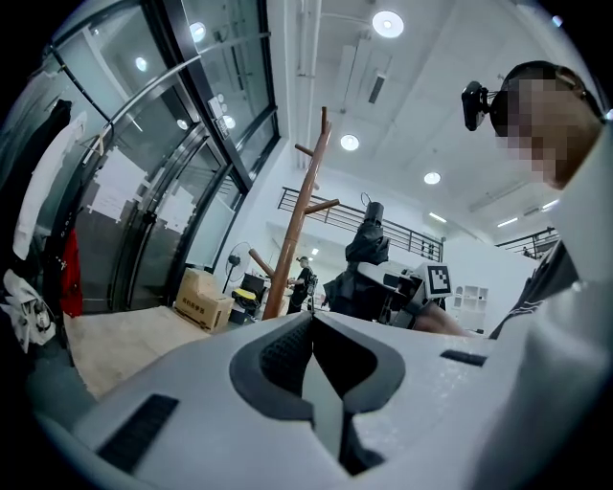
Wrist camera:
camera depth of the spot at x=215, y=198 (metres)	2.082
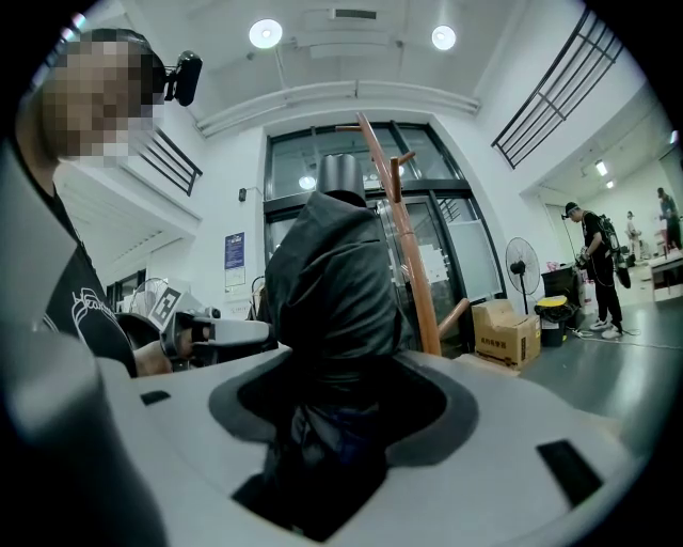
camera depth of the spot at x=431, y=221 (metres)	2.113
